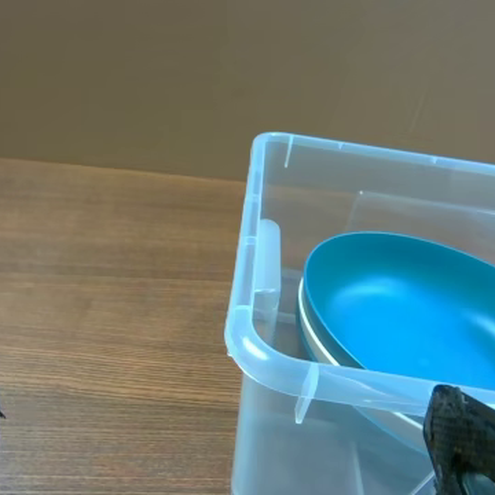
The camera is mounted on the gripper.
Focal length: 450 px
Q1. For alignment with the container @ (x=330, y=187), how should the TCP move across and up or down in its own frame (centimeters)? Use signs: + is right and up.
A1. (+10.1, -5.0)

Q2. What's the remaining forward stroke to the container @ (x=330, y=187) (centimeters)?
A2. 29.9

